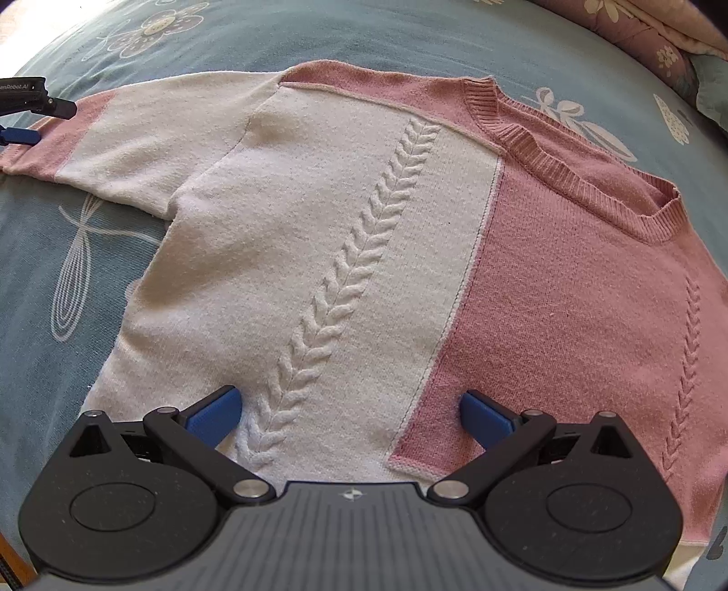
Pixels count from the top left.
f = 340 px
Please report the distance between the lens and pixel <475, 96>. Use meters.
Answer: roughly 0.207 meters
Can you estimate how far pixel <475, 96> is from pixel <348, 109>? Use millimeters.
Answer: roughly 99 millimeters
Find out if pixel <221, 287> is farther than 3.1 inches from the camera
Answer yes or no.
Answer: yes
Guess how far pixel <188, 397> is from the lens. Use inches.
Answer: roughly 5.5 inches
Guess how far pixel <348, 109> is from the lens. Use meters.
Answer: roughly 0.203 meters
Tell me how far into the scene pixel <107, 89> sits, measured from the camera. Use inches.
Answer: roughly 9.2 inches
